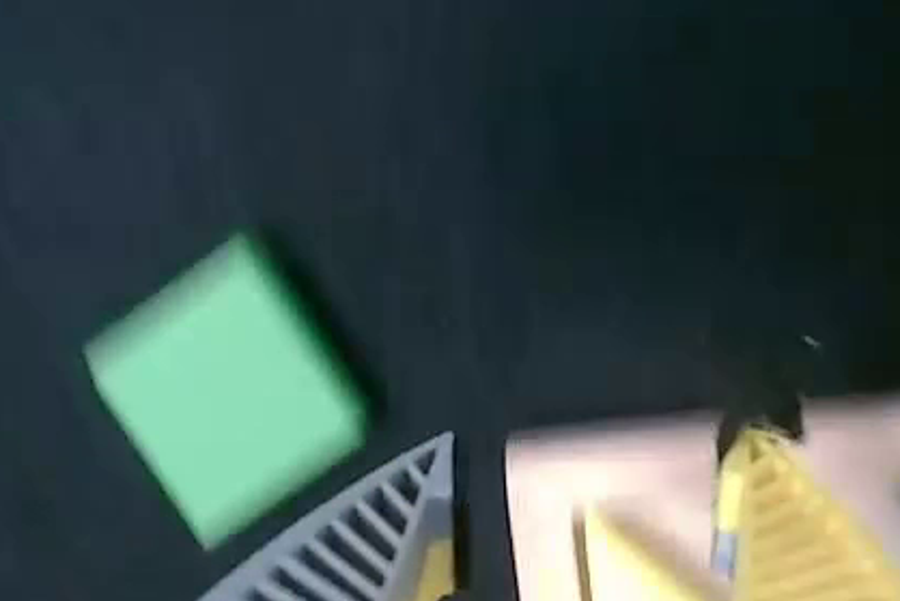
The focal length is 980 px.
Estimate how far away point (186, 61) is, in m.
0.163
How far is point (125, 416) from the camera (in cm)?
16.4
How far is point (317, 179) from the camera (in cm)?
16.0
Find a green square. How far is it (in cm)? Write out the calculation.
Location: (227, 384)
Opposite edges: (141, 451), (313, 329)
Span in pixels = √((313 - 141)² + (451 - 329)²) = 211 px
Actual span ≈ 3.6 cm
Distance = focal length · actual span / span in pixels = 980 · 3.6 / 211 = 16.7 cm
